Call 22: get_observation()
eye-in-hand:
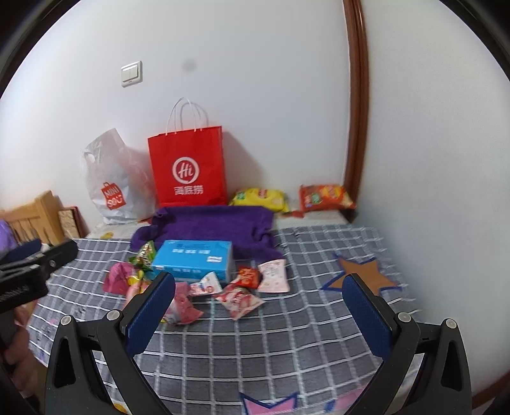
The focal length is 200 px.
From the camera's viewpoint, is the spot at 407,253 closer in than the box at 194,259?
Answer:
No
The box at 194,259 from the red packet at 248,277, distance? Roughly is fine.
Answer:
About 11 centimetres
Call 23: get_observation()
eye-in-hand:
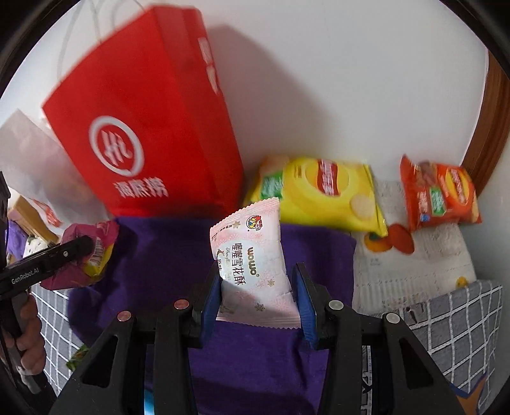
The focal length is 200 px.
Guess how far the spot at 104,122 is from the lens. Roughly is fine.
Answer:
About 14 centimetres
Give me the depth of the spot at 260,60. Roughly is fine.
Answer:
About 18 centimetres
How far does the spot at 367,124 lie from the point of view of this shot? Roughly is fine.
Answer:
About 23 centimetres
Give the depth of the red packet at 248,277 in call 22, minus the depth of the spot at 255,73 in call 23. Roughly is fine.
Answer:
16 centimetres
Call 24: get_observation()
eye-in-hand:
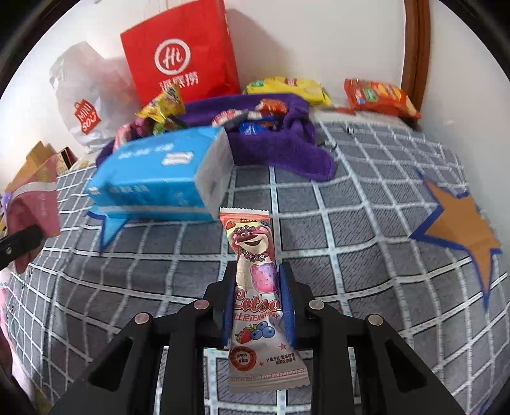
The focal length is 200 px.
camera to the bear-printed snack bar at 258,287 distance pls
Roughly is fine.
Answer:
About 10 centimetres
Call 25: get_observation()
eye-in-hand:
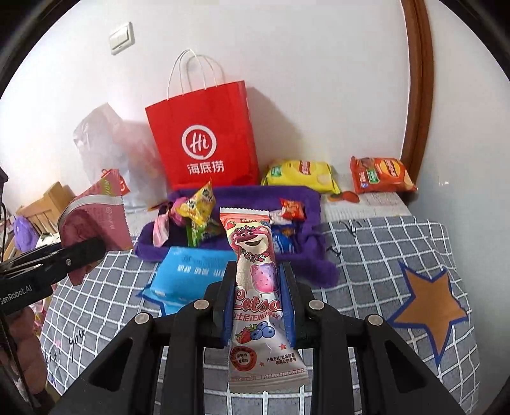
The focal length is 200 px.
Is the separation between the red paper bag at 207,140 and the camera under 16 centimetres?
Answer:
No
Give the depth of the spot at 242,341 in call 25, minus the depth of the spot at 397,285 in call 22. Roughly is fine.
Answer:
-25 centimetres
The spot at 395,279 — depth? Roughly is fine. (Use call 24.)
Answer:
About 11 centimetres
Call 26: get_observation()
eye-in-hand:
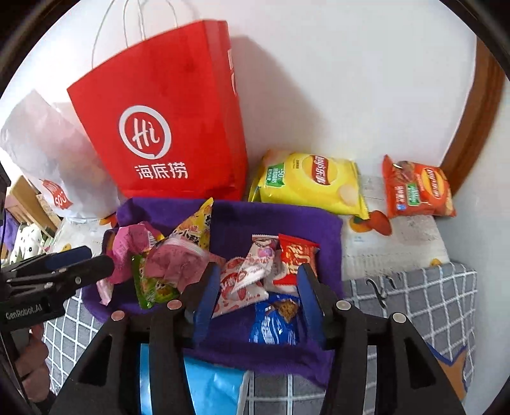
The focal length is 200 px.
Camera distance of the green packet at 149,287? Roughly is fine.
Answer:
About 18 centimetres
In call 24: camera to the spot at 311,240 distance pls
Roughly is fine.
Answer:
About 15 centimetres
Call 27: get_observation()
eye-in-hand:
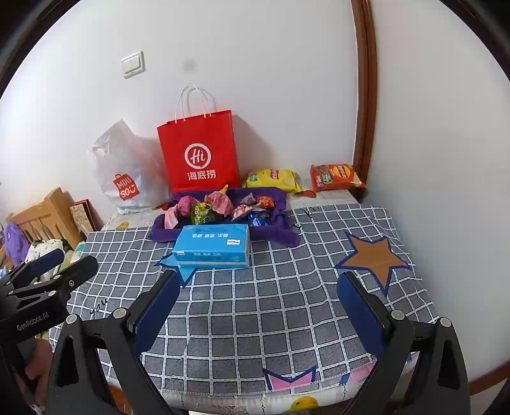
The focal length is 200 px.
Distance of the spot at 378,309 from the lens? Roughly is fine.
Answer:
About 7 centimetres
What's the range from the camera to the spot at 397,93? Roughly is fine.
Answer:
About 38 centimetres
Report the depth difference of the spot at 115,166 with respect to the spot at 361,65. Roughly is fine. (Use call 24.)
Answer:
About -18 centimetres
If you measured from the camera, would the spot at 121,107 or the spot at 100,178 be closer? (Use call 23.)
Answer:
The spot at 121,107
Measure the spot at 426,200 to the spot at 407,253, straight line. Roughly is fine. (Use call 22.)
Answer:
About 15 centimetres
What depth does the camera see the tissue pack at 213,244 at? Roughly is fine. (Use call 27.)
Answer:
About 38 centimetres
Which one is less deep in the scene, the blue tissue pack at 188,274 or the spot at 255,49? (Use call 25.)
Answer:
The blue tissue pack at 188,274
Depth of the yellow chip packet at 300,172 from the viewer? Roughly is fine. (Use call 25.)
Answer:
About 46 centimetres
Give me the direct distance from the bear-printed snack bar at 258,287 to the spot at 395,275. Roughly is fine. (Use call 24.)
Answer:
About 10 centimetres
